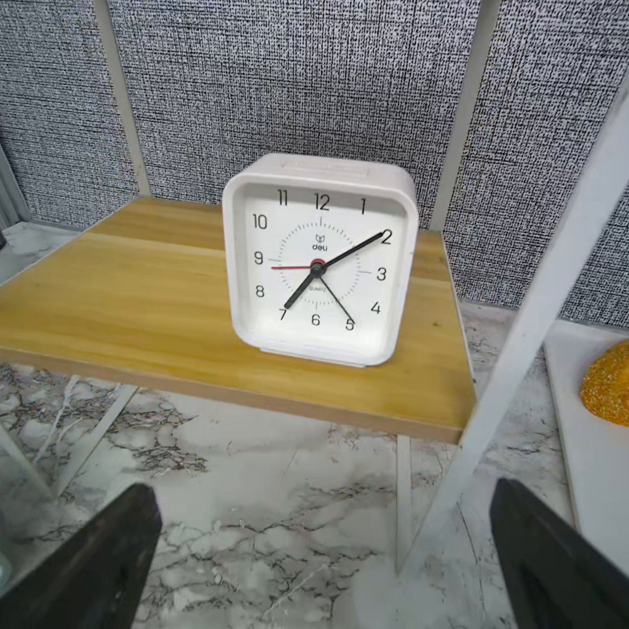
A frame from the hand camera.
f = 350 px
> Ignoring left-right and up-down, how far ahead of the fingers along the gripper's axis is the small white rounded-square clock @ 321,217? Tell me briefly.
9.6 cm along the approach axis.
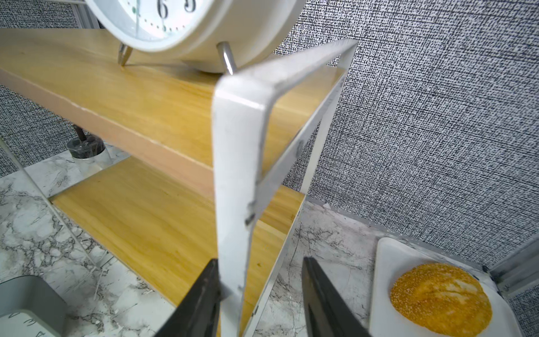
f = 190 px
> Ignoring left-right and up-down, how far ahead of the fingers along the gripper's axis is the clock @ 189,32? Tell me briefly.
2.9 cm along the approach axis.
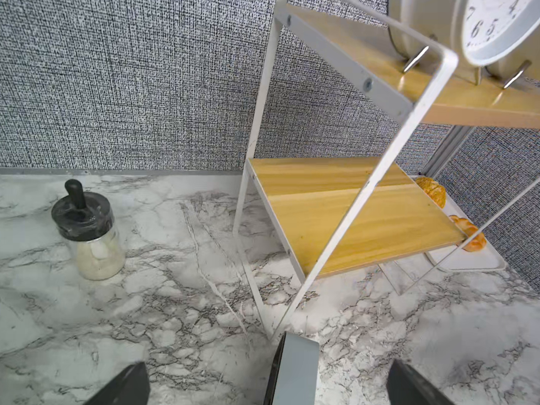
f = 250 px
> Ignoring left-right and up-down, how far ahead of the fingers along the gripper's axis is the small white clock @ 481,29? Tell me briefly.
15.5 cm along the approach axis.
